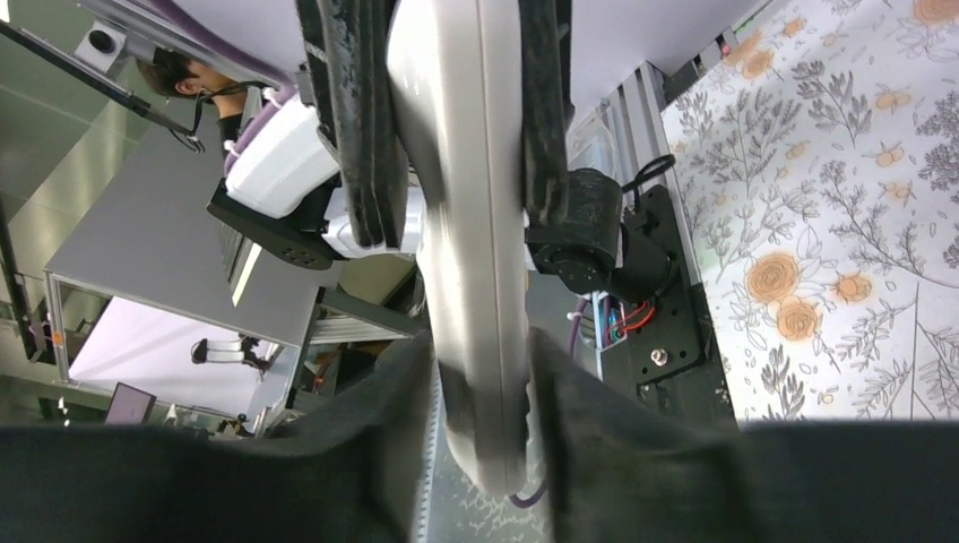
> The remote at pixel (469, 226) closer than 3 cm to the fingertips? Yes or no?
no
